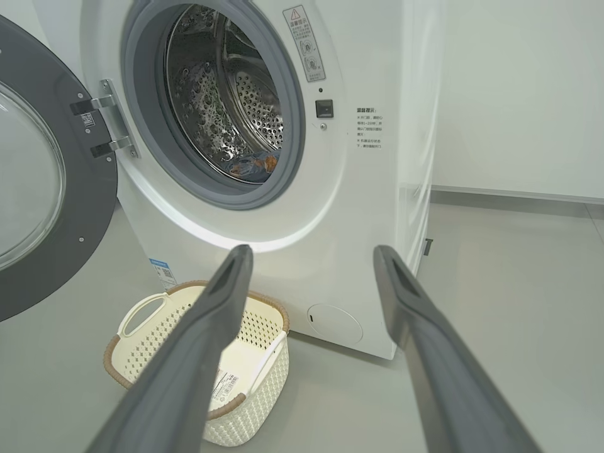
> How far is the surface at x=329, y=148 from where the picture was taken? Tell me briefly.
Somewhere near 421 millimeters.
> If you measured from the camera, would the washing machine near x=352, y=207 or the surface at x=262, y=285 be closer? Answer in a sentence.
The washing machine near x=352, y=207 sits closer.
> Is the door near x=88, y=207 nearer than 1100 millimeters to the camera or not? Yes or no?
yes
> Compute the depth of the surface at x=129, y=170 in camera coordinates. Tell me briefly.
Close to 621 millimeters.
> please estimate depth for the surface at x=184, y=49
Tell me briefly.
623 millimeters, roughly.
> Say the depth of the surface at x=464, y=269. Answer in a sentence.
It's about 800 millimeters away.
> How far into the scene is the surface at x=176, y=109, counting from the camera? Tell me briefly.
Looks like 622 millimeters.
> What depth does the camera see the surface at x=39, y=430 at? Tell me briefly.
539 millimeters or so.
